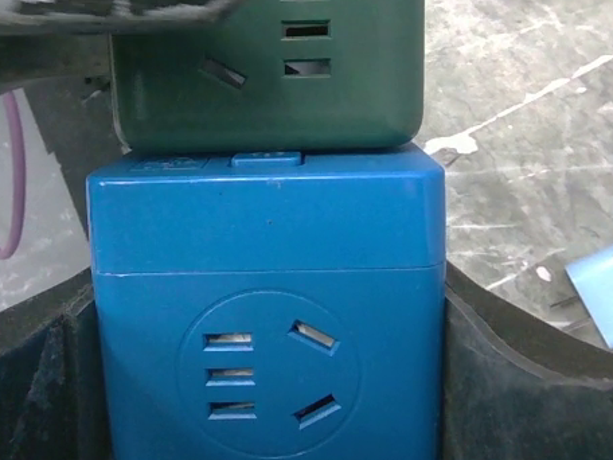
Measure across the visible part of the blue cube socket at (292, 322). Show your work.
Actual size ≈ 5.7 cm
Opposite edges: (101, 330), (442, 317)
Size in pixels = √((442 − 101)² + (330 − 317)²) = 341 px
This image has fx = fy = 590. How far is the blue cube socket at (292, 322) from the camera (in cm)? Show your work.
Distance = focal length × actual size ÷ size in pixels = 590 × 5.7 ÷ 341 = 9.9 cm
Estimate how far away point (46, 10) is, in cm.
6.9
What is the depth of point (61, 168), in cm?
42.1
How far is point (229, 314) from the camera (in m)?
0.096
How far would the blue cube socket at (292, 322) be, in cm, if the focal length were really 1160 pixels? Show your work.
Distance = focal length × actual size ÷ size in pixels = 1160 × 5.7 ÷ 341 = 19.4 cm
